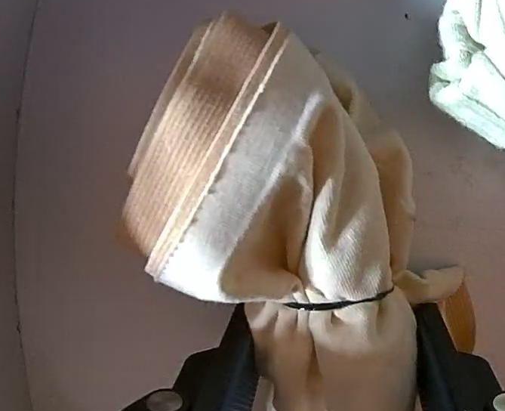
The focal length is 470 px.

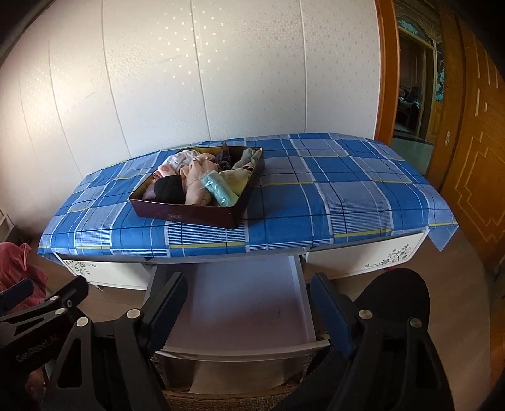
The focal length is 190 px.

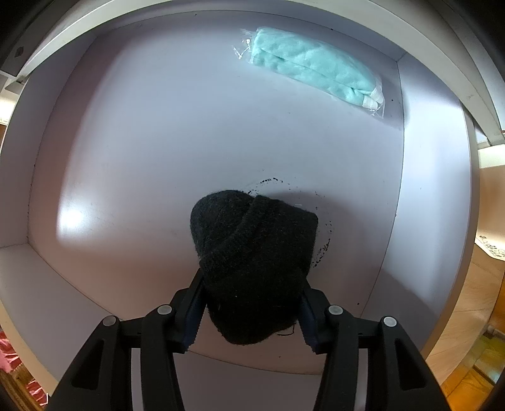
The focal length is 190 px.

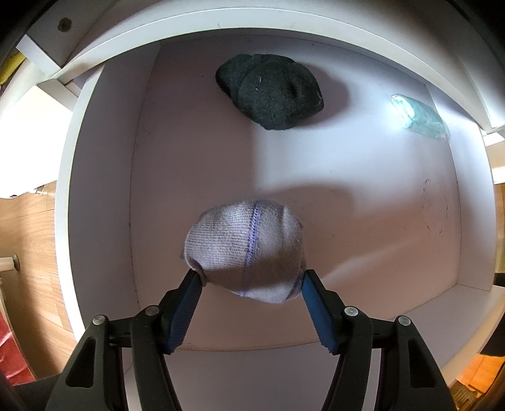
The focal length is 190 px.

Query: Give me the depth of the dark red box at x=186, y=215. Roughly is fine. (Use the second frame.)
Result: around 352 millimetres
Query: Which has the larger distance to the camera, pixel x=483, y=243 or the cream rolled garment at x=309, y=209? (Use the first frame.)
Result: pixel x=483, y=243
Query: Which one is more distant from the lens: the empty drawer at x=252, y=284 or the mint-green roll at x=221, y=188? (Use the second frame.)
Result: the empty drawer
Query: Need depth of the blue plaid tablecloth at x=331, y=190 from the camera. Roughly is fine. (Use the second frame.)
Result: around 406 millimetres
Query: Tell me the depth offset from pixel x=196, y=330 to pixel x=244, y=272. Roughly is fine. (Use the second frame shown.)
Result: around 127 millimetres
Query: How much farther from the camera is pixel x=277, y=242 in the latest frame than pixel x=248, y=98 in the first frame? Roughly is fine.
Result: 26 millimetres
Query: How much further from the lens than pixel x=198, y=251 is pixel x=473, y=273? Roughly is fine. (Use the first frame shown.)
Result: around 45 millimetres
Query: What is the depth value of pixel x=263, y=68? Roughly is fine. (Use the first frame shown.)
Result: around 80 millimetres
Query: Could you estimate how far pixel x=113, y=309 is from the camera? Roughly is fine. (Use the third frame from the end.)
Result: around 672 millimetres
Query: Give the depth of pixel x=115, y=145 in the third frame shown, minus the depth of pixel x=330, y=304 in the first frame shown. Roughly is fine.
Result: 43 millimetres
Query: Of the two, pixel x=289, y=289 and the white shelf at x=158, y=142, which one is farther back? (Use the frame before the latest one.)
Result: the white shelf at x=158, y=142
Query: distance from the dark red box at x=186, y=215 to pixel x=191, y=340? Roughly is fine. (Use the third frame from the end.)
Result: around 350 millimetres
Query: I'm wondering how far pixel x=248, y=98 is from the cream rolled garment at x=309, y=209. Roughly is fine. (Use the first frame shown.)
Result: around 23 millimetres
